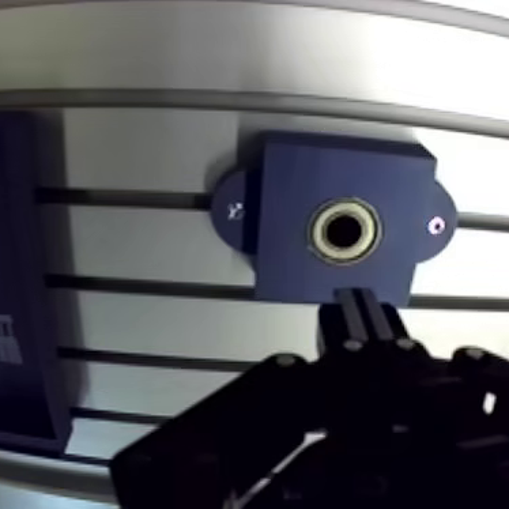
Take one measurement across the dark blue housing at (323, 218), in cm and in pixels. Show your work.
True size ≈ 12.0 cm
Opposite edges: (210, 214), (458, 223)
Size in the image = √((458 − 210)² + (223 − 214)²) = 248 px
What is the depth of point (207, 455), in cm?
9.8
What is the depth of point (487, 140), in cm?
23.3
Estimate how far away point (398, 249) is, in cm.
23.3
